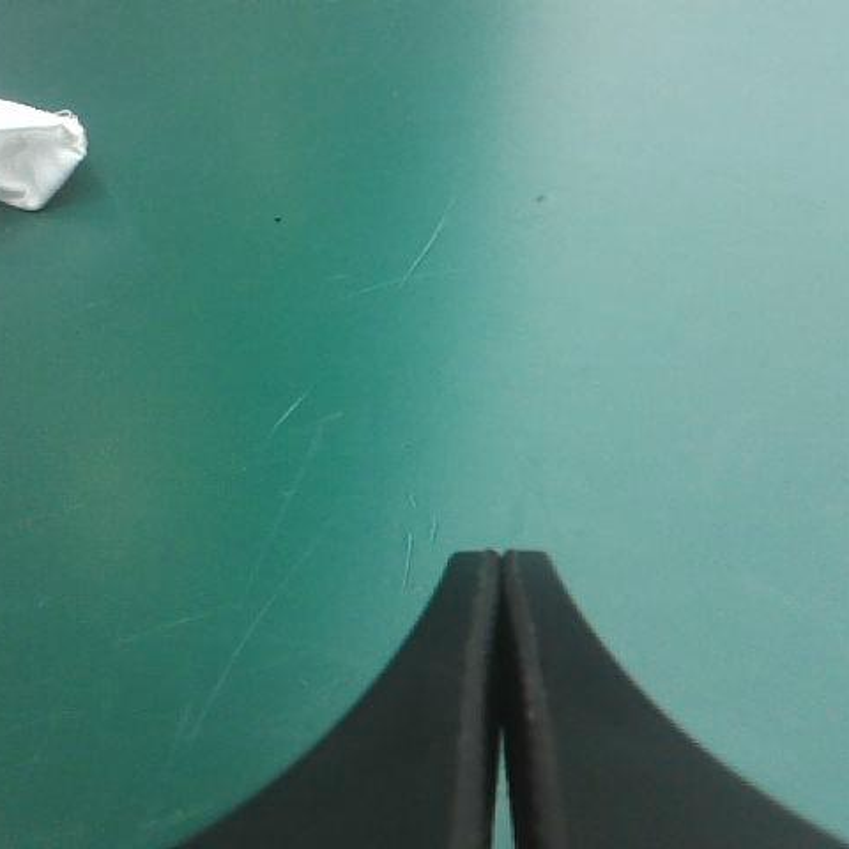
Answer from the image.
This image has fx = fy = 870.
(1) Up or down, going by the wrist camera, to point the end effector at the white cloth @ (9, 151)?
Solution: up
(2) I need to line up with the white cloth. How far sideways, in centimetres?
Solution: 16.3cm left
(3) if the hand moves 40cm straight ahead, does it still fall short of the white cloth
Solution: no
